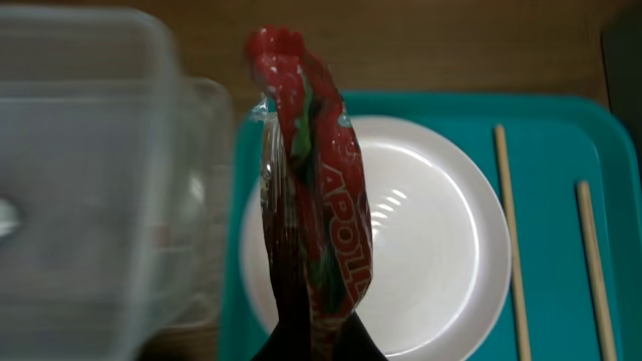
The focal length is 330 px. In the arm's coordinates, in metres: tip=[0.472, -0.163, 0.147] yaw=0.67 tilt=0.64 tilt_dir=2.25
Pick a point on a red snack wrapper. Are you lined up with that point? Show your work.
Red snack wrapper: pixel (317, 231)
Going straight down, the gripper lands at: (320, 263)
Gap right in the image ≈ 0.000 m
Gap up in the image ≈ 0.018 m
Image right, in the arm's axes = (cos(yaw), sin(yaw)) = (cos(0.67), sin(0.67)) = (0.784, 0.621)
Image up, in the arm's axes = (-sin(yaw), cos(yaw)) = (-0.621, 0.784)
Move = gap right · image right + gap up · image up = 0.000 · (0.784, 0.621) + 0.018 · (-0.621, 0.784) = (-0.011, 0.014) m
Target = tip + move = (0.472, -0.163) + (-0.011, 0.014) = (0.461, -0.149) m
Distance to move = √((-0.011)² + 0.014²) = 0.018 m
Lined up (within 0.02 m)? 0.018 < 0.02, so yes
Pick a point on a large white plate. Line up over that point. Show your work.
Large white plate: pixel (431, 306)
Going straight down, the gripper lands at: (320, 263)
Gap right in the image ≈ 0.082 m
Gap up in the image ≈ -0.029 m
Image right, in the arm's axes = (cos(yaw), sin(yaw)) = (cos(0.67), sin(0.67)) = (0.784, 0.621)
Image up, in the arm's axes = (-sin(yaw), cos(yaw)) = (-0.621, 0.784)
Move = gap right · image right + gap up · image up = 0.082 · (0.784, 0.621) + (-0.029) · (-0.621, 0.784) = (0.082, 0.028) m
Target = tip + move = (0.472, -0.163) + (0.082, 0.028) = (0.554, -0.135) m
Distance to move = √(0.082² + 0.028²) = 0.087 m
Lined up before moving (within 0.02 m)? 0.087 ≥ 0.02, so no
